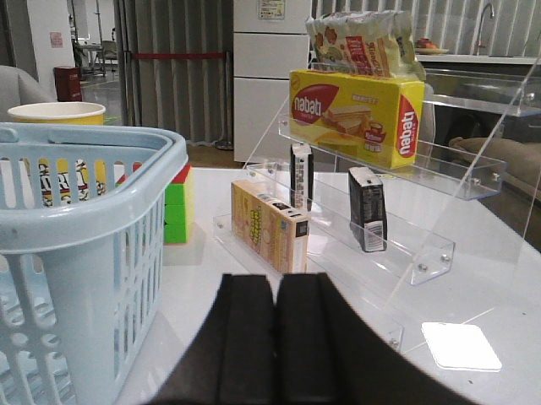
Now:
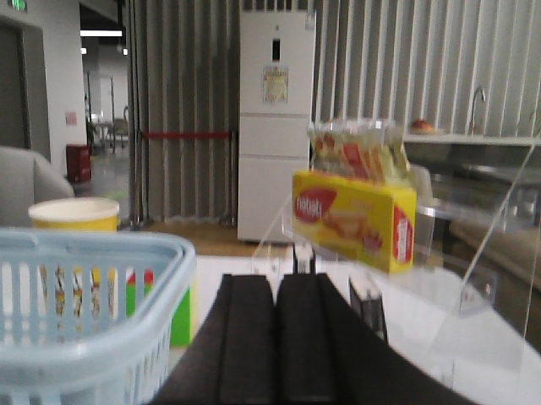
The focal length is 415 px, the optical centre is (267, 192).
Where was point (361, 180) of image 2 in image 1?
[365, 76]
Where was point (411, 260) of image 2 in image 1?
[414, 152]
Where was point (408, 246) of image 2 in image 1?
[412, 139]
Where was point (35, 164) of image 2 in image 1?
[20, 79]
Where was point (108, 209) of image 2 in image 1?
[94, 111]
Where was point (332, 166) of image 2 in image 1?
[333, 64]
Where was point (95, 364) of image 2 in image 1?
[78, 231]
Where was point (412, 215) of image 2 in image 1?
[418, 108]
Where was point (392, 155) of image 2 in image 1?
[400, 46]
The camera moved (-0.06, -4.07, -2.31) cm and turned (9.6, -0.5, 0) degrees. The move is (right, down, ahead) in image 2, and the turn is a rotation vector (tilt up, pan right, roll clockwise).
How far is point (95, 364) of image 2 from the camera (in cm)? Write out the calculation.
Match in image 1: (78, 231)
Lens distortion: small
Without the rotation = (78, 231) rotated by (-9.6, 0.5, 0) degrees = (77, 303)
Disparity in y = 303 - 364 = -61 px
Pixels from centre = 303 - 192 = 111 px
Depth = (focal length * move down - pixels from centre * move ahead) / disparity = (415 * (-4.07) - 111 * (-2.31)) / (-61) = (-1689.05 - (-256.41)) / (-61) = -1432.64 / (-61) = 23.5 cm
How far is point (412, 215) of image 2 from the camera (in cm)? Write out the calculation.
Match in image 1: (418, 108)
Lens distortion: small
Without the rotation = (418, 108) rotated by (-9.6, 0.5, 0) degrees = (419, 178)
Disparity in y = 178 - 215 = -37 px
Pixels from centre = 178 - 192 = -14 px
Depth = (focal length * move down - pixels from centre * move ahead) / disparity = (415 * (-4.07) - (-14) * (-2.31)) / (-37) = (-1689.05 - 32.34) / (-37) = -1721.39 / (-37) = 46.5 cm
